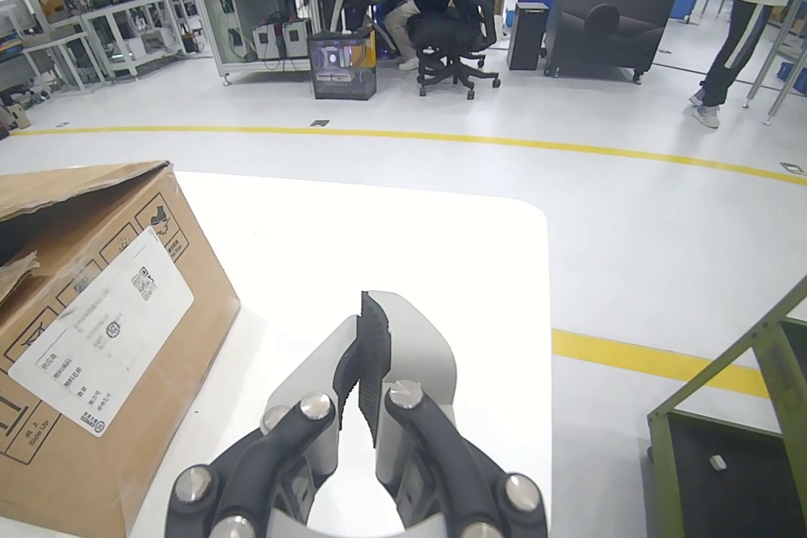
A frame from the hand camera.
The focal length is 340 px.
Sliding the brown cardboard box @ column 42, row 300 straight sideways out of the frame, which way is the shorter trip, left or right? left
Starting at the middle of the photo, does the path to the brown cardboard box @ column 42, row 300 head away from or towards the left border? towards
